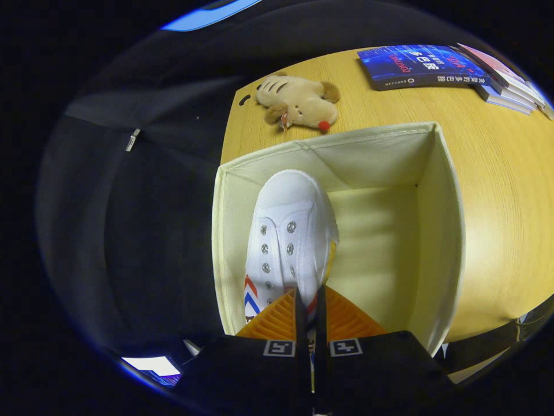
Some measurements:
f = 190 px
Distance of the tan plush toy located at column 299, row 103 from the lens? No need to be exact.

~31 centimetres

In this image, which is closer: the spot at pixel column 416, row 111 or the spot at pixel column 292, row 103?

the spot at pixel column 416, row 111

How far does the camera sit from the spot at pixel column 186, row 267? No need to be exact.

~66 centimetres

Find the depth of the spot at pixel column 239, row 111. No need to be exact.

~53 centimetres

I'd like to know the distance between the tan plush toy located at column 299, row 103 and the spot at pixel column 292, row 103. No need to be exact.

~2 centimetres

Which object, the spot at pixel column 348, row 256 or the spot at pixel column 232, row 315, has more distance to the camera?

the spot at pixel column 348, row 256

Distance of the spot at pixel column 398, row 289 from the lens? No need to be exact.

~22 centimetres

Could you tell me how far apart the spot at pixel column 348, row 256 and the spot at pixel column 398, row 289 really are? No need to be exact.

~10 centimetres

